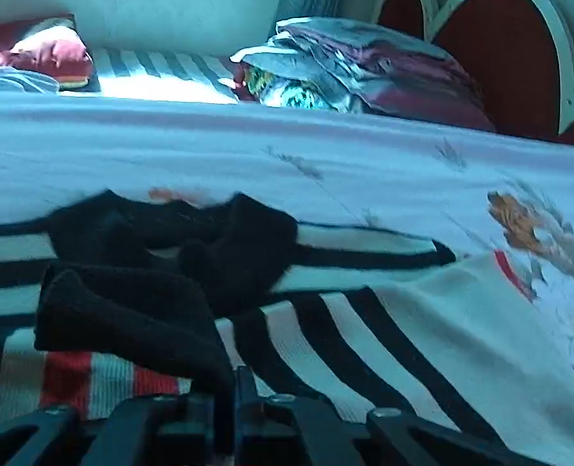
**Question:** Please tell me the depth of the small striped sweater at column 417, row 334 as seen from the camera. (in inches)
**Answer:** Approx. 10.5 in.

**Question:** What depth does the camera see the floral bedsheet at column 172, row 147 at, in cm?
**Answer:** Approx. 39.4 cm.

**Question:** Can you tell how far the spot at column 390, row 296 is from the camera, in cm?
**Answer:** Approx. 28.4 cm.

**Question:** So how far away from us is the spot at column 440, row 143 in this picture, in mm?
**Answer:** Approx. 580 mm.

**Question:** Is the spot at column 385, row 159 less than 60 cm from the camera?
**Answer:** Yes.

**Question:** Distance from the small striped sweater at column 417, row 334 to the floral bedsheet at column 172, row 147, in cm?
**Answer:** Approx. 25.0 cm.

